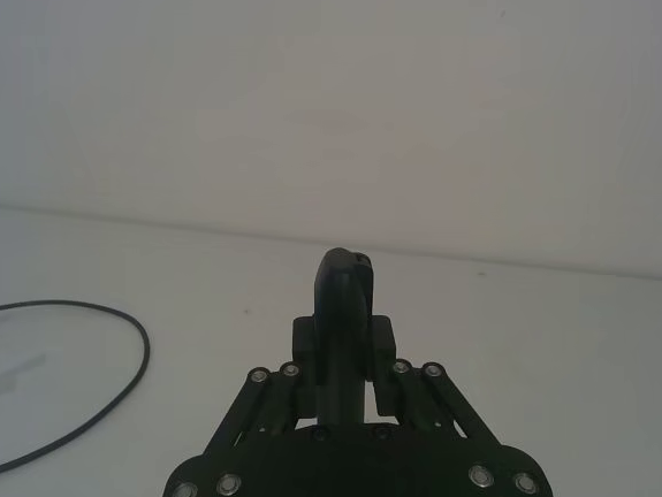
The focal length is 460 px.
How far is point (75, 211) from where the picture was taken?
67.9 cm

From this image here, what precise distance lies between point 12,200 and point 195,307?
1.420ft

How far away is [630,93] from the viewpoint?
1.591ft

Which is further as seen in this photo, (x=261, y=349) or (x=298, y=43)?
(x=298, y=43)

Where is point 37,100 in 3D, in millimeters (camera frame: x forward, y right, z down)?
(600, -400, -202)

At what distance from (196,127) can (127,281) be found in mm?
213

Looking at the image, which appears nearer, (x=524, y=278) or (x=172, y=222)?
(x=524, y=278)

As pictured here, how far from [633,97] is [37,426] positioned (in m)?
0.643

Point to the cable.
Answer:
(145, 359)

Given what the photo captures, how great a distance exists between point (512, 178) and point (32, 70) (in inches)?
24.85

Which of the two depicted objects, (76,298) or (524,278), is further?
(524,278)

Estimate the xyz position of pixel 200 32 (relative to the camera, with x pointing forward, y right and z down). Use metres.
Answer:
(0.525, -0.154, -0.255)

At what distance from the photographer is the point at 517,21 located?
469 millimetres

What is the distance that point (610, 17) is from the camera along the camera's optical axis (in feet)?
1.492

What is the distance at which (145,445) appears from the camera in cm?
33.1

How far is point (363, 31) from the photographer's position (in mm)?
496

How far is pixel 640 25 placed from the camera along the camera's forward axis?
45.5cm

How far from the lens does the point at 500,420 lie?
36.0 cm
